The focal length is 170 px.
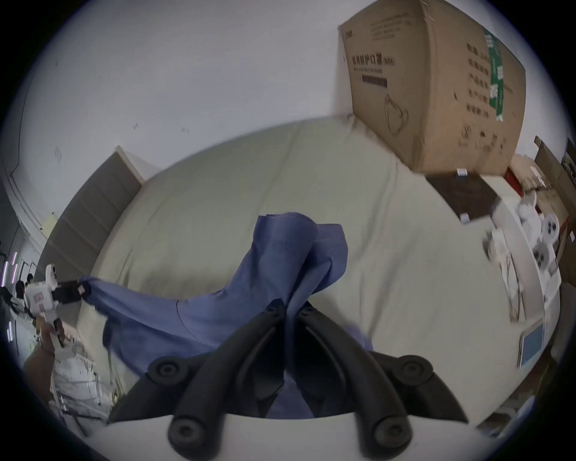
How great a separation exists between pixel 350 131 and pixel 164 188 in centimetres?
86.4

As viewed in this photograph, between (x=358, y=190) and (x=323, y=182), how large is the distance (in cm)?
8.6

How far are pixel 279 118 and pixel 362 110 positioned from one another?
42.5 cm

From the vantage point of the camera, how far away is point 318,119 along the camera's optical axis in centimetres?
72.2

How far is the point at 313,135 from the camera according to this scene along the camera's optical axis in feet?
1.94

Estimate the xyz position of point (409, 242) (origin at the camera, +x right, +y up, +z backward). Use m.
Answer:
(0.212, -0.021, -0.247)

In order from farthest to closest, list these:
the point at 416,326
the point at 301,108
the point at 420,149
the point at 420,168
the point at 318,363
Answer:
the point at 301,108 → the point at 420,168 → the point at 420,149 → the point at 416,326 → the point at 318,363

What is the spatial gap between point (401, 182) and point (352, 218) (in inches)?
6.85

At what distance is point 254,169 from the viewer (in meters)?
0.51

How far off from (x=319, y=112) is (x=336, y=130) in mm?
275

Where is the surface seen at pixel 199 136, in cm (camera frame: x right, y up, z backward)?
(-52.1, 55.7, -82.0)

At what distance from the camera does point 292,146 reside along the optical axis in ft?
1.82

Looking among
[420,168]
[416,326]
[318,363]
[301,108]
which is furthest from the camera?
[301,108]

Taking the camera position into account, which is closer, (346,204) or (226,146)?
(346,204)

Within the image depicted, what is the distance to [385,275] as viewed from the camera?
0.752 feet

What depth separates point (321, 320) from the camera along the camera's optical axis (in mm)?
78

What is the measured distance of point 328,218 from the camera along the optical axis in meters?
0.32

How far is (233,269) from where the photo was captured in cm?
30.0

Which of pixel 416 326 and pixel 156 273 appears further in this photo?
pixel 156 273

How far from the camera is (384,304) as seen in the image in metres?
0.20

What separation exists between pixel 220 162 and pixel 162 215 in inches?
12.47

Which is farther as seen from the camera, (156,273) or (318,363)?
(156,273)

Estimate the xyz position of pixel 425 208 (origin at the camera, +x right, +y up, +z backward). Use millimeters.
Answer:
(288, 47, -279)
